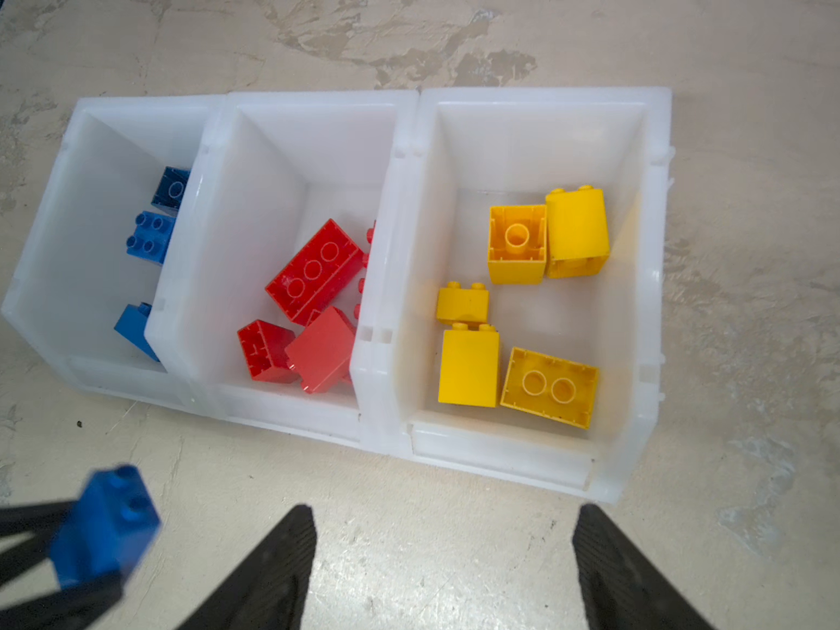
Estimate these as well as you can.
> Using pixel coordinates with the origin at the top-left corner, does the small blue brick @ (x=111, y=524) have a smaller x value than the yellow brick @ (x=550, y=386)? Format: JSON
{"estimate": "yes"}
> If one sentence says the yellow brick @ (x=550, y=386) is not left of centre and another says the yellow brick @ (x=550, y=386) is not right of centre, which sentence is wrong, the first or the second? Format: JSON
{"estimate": "the second"}
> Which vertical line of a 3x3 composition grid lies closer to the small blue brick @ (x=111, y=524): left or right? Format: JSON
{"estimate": "left"}
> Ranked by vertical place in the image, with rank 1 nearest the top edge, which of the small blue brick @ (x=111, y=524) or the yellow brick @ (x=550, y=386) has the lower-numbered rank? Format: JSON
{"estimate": "the yellow brick"}
